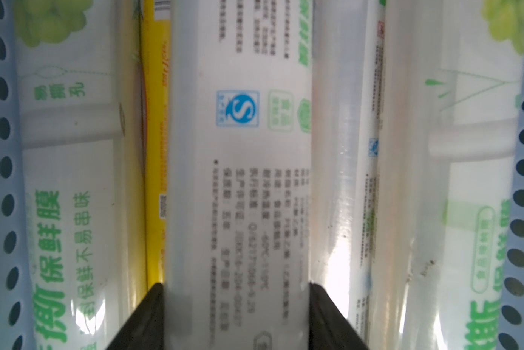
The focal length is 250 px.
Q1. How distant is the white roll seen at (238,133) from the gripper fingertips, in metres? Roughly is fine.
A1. 0.06

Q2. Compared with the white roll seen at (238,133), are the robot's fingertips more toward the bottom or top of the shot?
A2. bottom

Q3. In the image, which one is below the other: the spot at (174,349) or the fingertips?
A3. the spot at (174,349)

